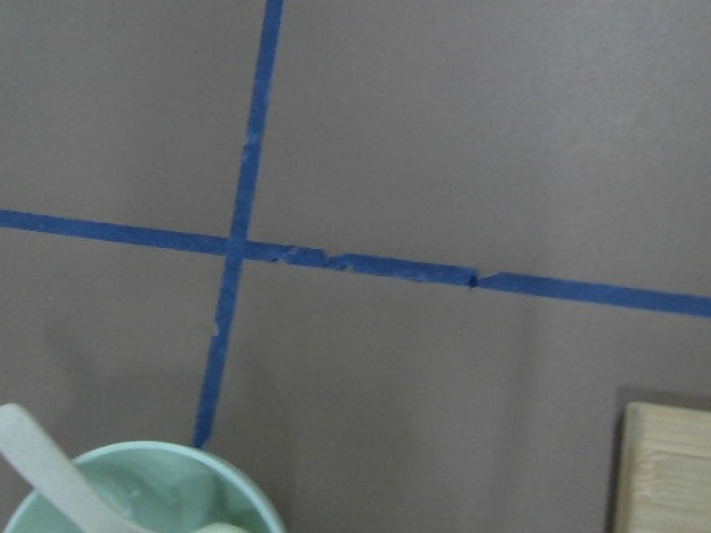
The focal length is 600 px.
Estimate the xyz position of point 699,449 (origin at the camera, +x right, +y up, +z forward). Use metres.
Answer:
(0.154, -0.082, 0.273)

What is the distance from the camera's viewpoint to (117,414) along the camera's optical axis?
12.45 inches

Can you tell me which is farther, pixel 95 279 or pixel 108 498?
pixel 95 279

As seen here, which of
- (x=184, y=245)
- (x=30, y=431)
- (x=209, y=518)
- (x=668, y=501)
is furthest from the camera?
(x=184, y=245)

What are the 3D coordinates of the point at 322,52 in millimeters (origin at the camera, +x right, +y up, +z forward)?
(-18, 119, 329)

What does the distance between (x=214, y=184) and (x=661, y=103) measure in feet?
0.778

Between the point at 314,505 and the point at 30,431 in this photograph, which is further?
the point at 314,505

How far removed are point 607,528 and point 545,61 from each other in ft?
0.768

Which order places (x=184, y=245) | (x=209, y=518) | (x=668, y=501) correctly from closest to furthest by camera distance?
(x=668, y=501) → (x=209, y=518) → (x=184, y=245)

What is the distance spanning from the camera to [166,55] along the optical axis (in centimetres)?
33.8

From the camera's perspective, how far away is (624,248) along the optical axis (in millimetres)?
301

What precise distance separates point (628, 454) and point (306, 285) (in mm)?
173

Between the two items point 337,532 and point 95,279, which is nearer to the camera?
point 337,532

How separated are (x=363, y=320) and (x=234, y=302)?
70 mm

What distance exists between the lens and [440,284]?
308 mm

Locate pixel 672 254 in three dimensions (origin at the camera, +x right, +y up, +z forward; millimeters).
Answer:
(156, 6, 298)

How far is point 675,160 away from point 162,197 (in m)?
0.269

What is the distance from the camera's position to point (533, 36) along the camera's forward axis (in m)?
0.318

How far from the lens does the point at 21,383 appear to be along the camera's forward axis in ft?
1.062

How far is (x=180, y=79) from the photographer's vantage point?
336 millimetres

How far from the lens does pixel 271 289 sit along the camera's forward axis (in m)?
0.316

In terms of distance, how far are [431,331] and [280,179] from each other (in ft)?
0.372

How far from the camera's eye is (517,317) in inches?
11.90
